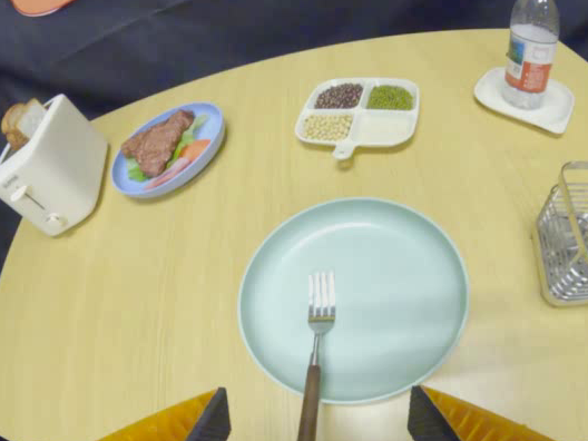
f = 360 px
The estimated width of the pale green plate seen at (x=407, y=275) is 7.9 inches.
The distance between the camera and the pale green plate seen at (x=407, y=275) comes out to 12.2 inches.
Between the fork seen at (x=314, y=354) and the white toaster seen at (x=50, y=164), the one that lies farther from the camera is the white toaster.
